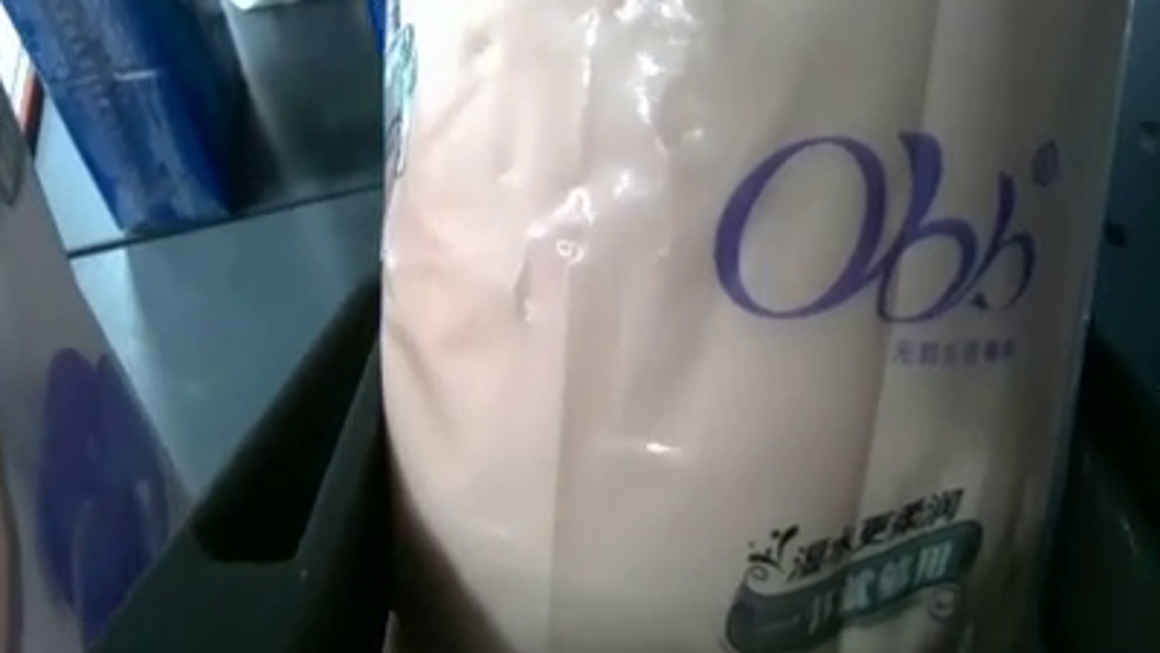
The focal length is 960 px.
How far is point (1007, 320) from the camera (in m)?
0.080
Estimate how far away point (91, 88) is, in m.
0.383
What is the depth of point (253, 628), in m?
0.075
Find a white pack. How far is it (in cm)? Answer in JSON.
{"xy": [761, 1], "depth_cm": 6.8}
